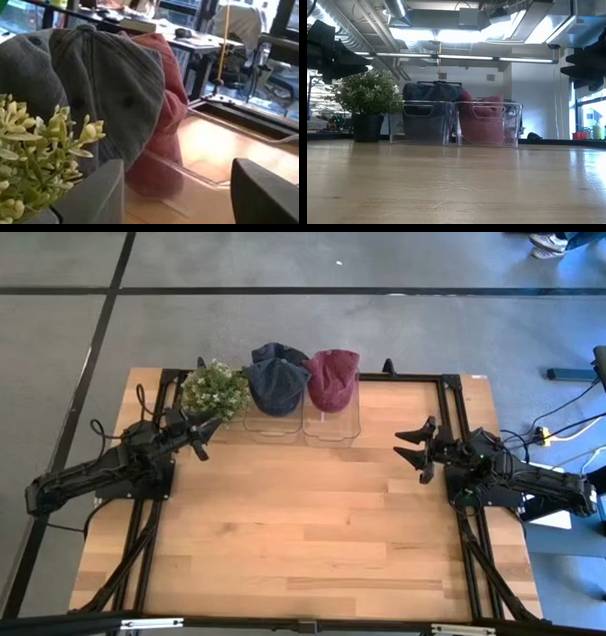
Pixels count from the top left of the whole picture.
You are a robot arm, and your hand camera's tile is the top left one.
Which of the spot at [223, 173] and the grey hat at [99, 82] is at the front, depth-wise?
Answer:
Looks like the grey hat at [99, 82].
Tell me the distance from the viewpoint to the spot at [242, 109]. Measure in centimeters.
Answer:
About 84.9 cm from the camera.
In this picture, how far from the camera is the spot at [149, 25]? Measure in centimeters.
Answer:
Looks like 221.1 cm.
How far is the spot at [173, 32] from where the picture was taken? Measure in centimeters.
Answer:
It's 239.6 cm away.
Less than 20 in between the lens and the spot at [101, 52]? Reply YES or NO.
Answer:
YES
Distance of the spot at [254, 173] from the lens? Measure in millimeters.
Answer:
I'd estimate 94 mm.
